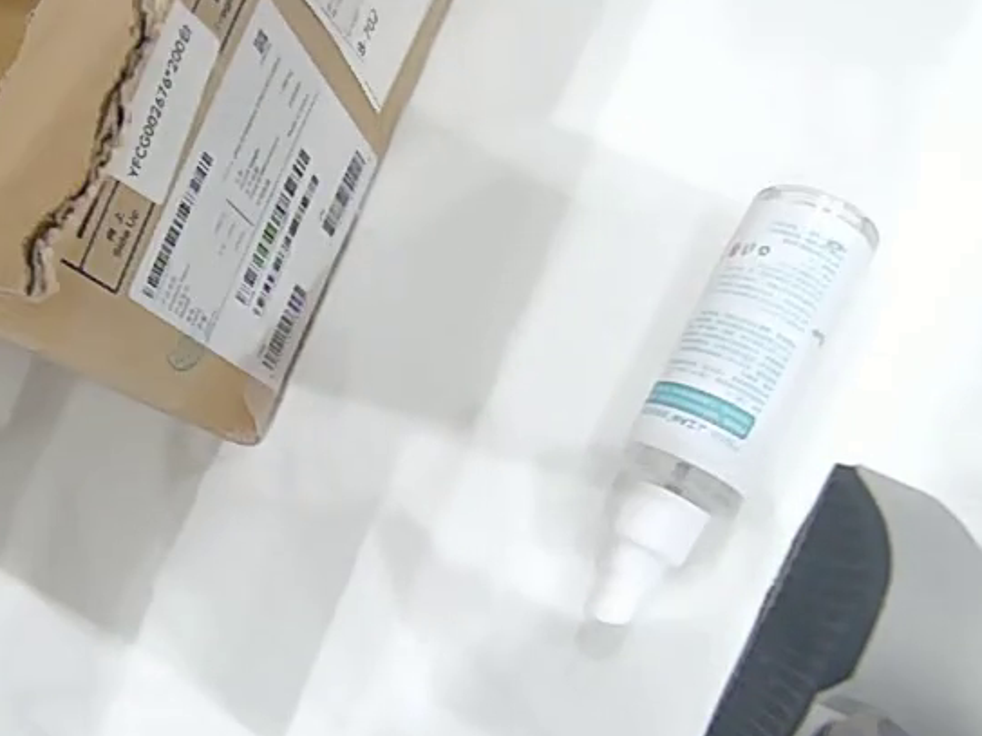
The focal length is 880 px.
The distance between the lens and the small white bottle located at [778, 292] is 25.3cm.
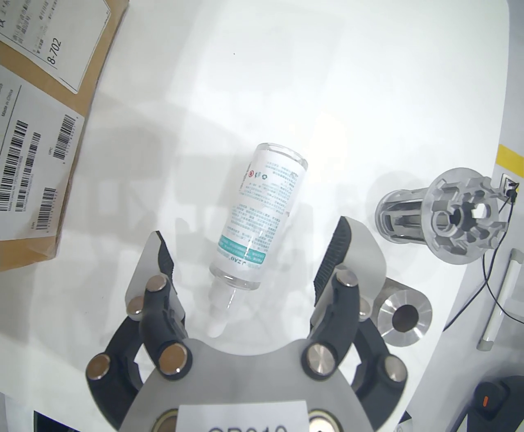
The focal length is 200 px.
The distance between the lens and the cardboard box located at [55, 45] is 10.6cm.
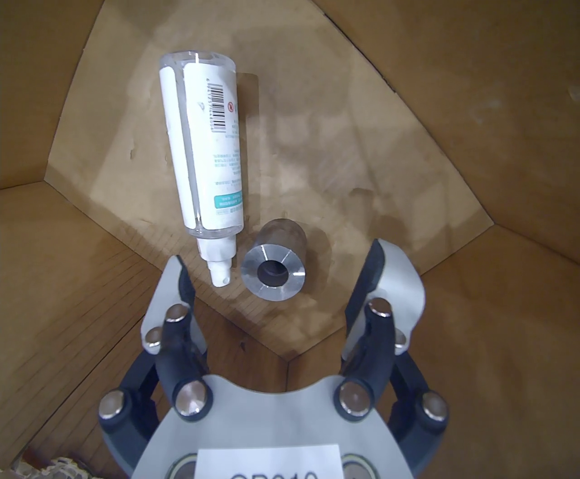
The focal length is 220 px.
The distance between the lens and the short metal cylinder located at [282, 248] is 12.4cm.
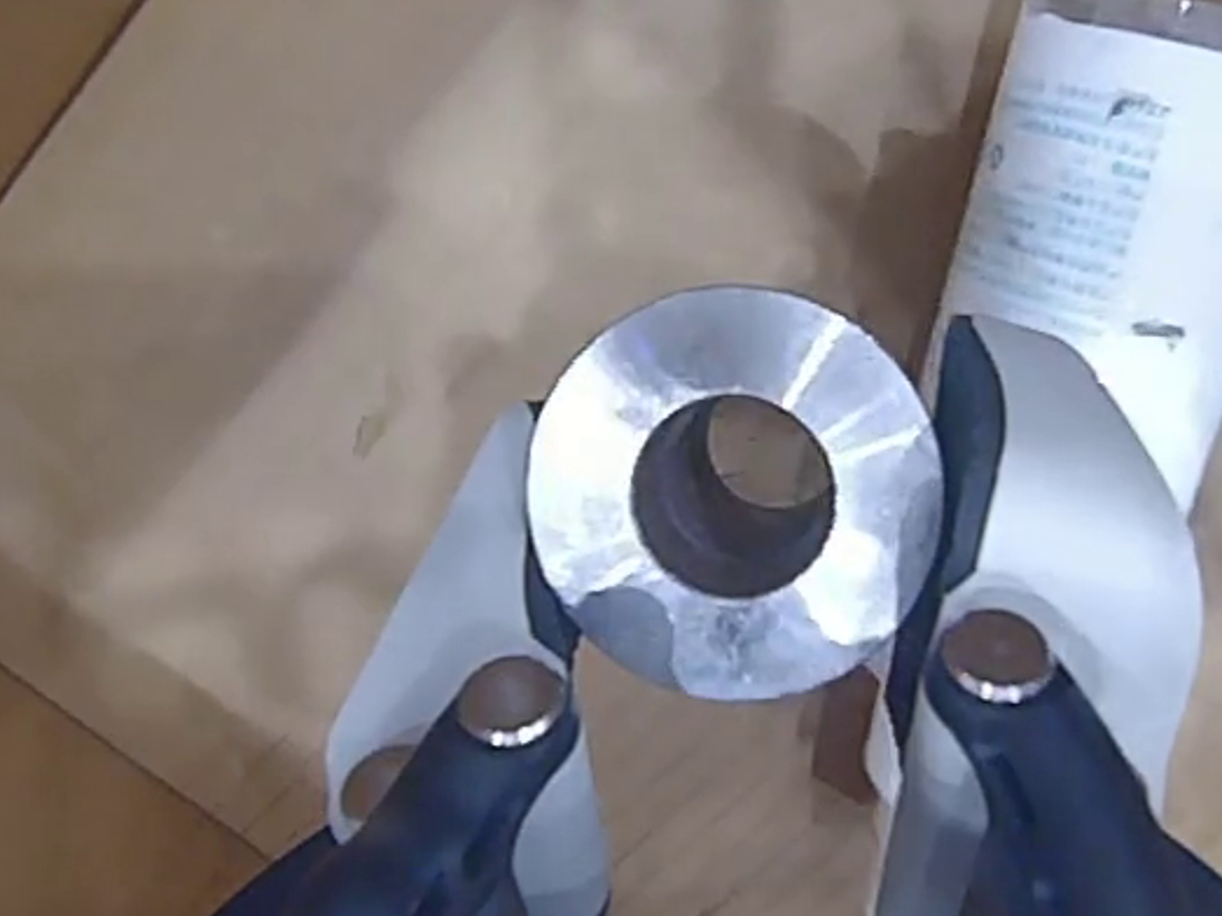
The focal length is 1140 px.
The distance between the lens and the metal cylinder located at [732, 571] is 10.2cm.
